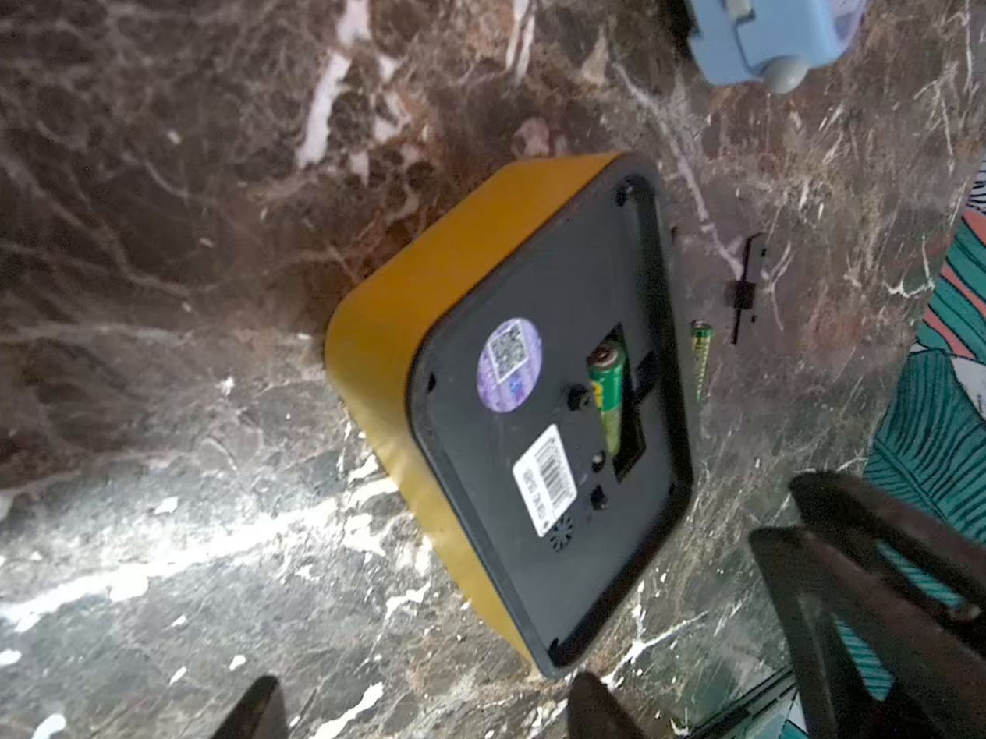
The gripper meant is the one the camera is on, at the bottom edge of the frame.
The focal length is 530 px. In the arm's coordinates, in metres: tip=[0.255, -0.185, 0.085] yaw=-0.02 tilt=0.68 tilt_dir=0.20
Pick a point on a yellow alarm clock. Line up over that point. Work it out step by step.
Yellow alarm clock: pixel (440, 275)
Where the gripper would land: (267, 528)
Gap right in the picture ≈ 0.038 m
Gap up in the picture ≈ 0.066 m
Picture right, in the arm's axes = (cos(yaw), sin(yaw)) = (cos(-0.02), sin(-0.02)) = (1.000, -0.020)
Picture up, in the arm's axes = (-sin(yaw), cos(yaw)) = (0.020, 1.000)
Move = gap right × picture right + gap up × picture up = 0.038 × (1.000, -0.020) + 0.066 × (0.020, 1.000) = (0.039, 0.065) m
Goal = tip + move = (0.255, -0.185) + (0.039, 0.065) = (0.294, -0.120) m
Length of the move = √(0.039² + 0.065²) = 0.076 m
Lined up before moving (within 0.02 m)? 0.076 ≥ 0.02, so no
